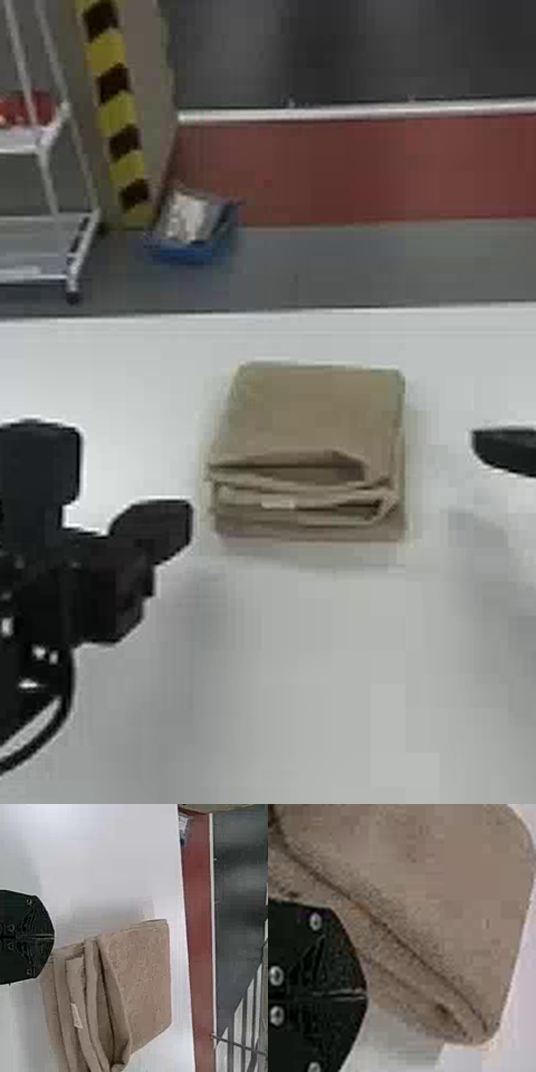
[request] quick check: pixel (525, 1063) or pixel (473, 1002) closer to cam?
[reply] pixel (473, 1002)
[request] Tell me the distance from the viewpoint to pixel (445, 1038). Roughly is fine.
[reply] 0.30 m
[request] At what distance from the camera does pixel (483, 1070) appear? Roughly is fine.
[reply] 0.33 m
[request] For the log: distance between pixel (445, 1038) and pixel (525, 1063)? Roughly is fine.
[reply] 0.09 m
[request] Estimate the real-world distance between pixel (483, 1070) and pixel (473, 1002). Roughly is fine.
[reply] 0.07 m
